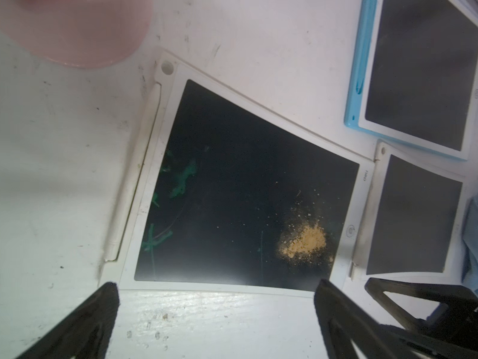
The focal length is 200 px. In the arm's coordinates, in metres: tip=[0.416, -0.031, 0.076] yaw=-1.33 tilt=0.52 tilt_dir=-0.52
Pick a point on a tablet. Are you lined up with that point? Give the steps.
Tablet: at (245, 207)
Spot straight below the gripper: (185, 235)
Offset right in the image ≈ 0.055 m
Offset up in the image ≈ 0.016 m
Image right, in the arm's axes = (cos(yaw), sin(yaw)) = (cos(-1.33), sin(-1.33)) = (0.238, -0.971)
Image up, in the arm's axes = (-sin(yaw), cos(yaw)) = (0.971, 0.238)
Move = offset right · image right + offset up · image up = 0.055 · (0.238, -0.971) + 0.016 · (0.971, 0.238) = (0.029, -0.050) m
New position = tip + move = (0.416, -0.031) + (0.029, -0.050) = (0.445, -0.081) m
Distance to move = √(0.029² + (-0.050)²) = 0.058 m
Lined up (within 0.02 m)? 0.058 ≥ 0.02, so no
